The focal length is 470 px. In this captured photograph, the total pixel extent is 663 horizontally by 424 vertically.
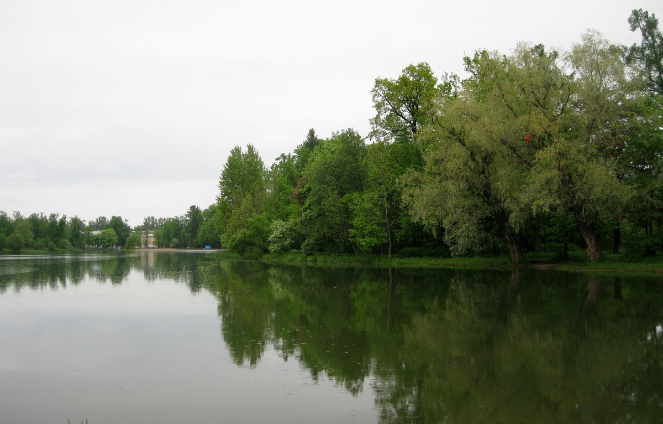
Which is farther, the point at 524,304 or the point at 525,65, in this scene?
the point at 525,65

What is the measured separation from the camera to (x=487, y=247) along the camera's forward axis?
38.1 meters

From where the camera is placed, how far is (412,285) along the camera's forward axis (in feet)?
82.5

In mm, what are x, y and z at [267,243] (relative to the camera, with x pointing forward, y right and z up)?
(64812, -8814, -4350)

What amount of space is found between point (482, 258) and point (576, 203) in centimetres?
1028

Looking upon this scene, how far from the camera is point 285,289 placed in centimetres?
2438

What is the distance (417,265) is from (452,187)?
33.8 feet

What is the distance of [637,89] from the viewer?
2948 centimetres

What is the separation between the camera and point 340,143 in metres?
57.1

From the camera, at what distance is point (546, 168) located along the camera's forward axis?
28891 mm

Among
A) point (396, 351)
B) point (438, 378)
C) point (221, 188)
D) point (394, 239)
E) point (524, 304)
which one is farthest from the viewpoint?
point (221, 188)

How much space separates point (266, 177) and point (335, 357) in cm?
6299

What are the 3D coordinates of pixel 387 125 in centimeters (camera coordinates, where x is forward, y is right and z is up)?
(4225, 501, 767)

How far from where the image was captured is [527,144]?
30.7 metres

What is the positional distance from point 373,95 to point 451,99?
8.22m

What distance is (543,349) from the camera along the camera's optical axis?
35.8ft

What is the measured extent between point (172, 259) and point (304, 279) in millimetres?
49024

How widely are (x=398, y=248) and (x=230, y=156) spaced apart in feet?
130

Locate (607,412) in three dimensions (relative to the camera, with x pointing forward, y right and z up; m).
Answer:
(7.12, 4.15, -3.00)

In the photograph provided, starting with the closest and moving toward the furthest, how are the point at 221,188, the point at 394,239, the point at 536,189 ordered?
the point at 536,189 < the point at 394,239 < the point at 221,188

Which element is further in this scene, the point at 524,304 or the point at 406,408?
the point at 524,304

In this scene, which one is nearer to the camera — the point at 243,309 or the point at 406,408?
the point at 406,408

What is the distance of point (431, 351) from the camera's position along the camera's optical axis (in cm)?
1088
